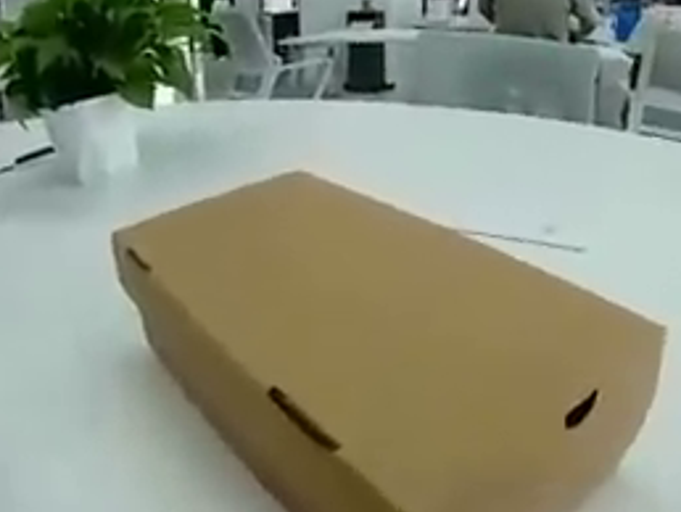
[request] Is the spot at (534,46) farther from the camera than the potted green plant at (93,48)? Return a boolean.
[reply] true
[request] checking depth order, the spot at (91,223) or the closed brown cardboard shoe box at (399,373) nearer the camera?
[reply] the closed brown cardboard shoe box at (399,373)
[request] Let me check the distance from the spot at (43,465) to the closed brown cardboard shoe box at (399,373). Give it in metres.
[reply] 0.237 meters
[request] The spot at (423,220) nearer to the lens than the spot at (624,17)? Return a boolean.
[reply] true
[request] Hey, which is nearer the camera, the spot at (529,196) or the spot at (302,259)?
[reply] the spot at (302,259)
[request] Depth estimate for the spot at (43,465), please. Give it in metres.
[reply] 0.288 meters
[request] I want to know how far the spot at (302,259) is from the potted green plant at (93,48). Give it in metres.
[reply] 0.612 meters
